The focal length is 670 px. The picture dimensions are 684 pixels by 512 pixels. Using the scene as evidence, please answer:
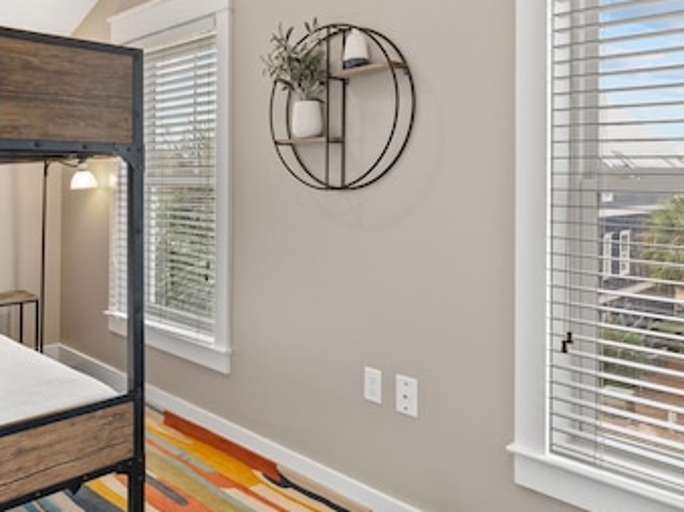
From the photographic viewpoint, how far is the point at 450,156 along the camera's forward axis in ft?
7.06

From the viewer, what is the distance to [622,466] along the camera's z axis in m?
1.90

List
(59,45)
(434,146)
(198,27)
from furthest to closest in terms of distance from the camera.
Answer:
(198,27) → (434,146) → (59,45)

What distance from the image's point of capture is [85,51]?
1933 millimetres

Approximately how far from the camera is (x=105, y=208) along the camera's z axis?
143 inches

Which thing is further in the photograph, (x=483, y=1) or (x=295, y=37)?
(x=295, y=37)

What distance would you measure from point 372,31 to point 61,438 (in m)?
1.68

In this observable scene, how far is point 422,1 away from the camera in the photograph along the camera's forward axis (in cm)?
216

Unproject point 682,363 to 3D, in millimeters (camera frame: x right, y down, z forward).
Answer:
(829, 259, 1842)

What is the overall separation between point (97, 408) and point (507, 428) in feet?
4.11

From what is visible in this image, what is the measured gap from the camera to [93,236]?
12.2ft

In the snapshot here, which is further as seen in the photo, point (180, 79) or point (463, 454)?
point (180, 79)

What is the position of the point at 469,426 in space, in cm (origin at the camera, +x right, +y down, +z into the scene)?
(37, 51, 217)

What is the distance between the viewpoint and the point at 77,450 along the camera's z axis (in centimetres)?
205

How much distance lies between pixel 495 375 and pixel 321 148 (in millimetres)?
1001

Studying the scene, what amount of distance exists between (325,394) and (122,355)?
1526 millimetres

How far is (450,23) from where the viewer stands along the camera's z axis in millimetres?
2109

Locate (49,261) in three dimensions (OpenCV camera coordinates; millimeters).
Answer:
(-1853, 36, 4000)

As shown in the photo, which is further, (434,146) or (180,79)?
(180,79)

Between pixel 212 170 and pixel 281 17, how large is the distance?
2.59ft

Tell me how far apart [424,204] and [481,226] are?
21cm

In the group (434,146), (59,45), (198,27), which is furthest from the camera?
(198,27)

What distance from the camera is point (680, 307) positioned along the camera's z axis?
5.99ft
